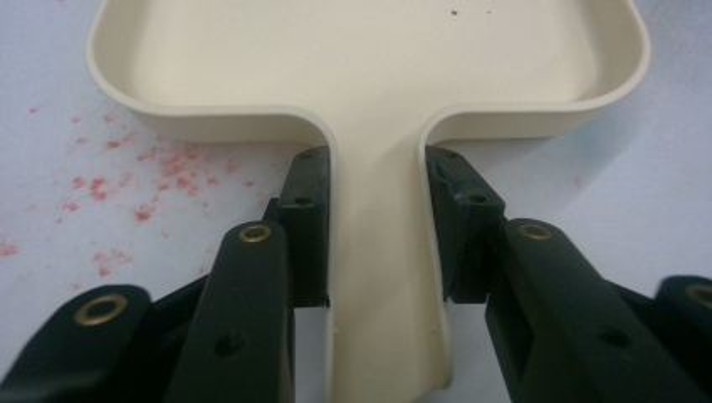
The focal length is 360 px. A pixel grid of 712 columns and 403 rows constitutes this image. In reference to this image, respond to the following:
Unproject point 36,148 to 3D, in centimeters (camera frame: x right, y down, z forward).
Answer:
(-11.5, -1.9, 13.0)

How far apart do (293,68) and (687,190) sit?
14.0 cm

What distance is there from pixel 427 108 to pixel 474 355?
76 mm

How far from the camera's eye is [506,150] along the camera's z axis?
0.127 m

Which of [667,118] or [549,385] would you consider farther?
[667,118]

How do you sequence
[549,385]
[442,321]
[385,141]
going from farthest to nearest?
[385,141] → [442,321] → [549,385]

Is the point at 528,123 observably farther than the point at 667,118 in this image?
No

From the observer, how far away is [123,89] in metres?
0.106

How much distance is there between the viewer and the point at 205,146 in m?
0.129

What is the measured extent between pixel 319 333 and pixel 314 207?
0.052 meters

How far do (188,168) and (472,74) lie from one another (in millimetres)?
101

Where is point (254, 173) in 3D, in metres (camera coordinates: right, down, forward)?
(-0.035, -0.009, 0.126)

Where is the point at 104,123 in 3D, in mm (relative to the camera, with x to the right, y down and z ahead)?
(-92, -29, 133)

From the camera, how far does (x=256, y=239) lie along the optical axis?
63mm

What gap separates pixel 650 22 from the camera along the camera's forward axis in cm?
14.2

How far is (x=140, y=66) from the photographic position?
115 mm

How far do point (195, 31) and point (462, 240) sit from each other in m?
0.117

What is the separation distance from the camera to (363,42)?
0.127 m

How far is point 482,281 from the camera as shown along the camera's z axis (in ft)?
0.236

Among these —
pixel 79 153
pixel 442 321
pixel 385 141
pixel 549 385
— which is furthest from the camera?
pixel 79 153

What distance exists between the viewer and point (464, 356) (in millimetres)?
108

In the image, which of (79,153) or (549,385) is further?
(79,153)

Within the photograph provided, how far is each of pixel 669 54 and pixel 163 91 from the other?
184mm
